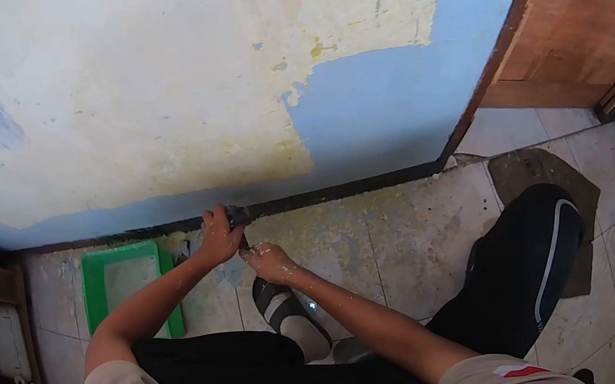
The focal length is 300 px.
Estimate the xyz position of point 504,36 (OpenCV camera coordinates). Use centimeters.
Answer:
(27.8, -21.8, 30.4)

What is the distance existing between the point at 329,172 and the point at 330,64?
1.105ft

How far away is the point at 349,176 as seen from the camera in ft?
2.272

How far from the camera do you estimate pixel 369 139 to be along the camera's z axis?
21.00 inches

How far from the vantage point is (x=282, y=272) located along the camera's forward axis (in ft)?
1.746

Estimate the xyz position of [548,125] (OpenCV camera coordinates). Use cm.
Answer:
(86.5, -22.0, 77.9)

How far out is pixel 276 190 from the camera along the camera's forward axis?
705mm

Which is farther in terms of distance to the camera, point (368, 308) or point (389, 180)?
point (389, 180)

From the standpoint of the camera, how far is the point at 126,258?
81.2 centimetres

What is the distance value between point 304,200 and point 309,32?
0.556 meters

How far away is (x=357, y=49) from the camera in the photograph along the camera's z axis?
0.311 metres

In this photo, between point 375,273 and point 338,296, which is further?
point 375,273

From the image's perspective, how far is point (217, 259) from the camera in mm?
522

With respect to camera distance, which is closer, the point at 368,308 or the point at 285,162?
the point at 368,308

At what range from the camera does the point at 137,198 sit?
0.595m

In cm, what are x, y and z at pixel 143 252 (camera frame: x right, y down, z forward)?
(-50.2, 19.5, 78.4)

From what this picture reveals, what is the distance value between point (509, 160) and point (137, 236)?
1.244 metres

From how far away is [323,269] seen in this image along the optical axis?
30.84 inches

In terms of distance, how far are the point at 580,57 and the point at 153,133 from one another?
1.082 metres

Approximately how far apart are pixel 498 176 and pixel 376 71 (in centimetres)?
66.0

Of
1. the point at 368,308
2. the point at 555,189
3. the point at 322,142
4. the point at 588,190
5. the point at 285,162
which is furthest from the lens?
the point at 588,190

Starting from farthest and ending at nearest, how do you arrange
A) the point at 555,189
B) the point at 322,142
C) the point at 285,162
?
1. the point at 285,162
2. the point at 322,142
3. the point at 555,189

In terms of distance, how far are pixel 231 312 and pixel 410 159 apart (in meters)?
0.642
